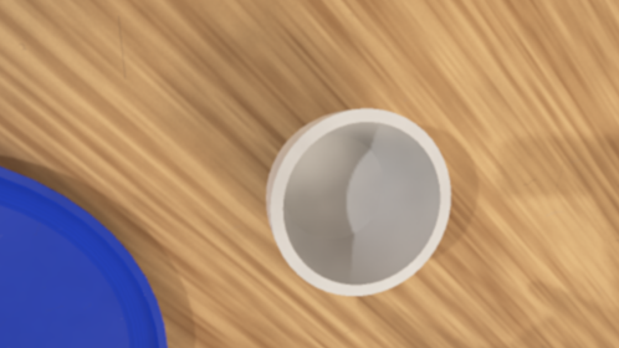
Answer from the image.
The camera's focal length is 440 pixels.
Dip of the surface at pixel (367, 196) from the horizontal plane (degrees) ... 0 degrees
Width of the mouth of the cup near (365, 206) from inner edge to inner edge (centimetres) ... 5.1cm
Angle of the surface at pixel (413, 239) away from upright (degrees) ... 3 degrees
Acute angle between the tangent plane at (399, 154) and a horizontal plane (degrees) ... 80 degrees
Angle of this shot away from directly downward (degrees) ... 15 degrees
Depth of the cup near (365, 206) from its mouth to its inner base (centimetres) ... 3.5cm
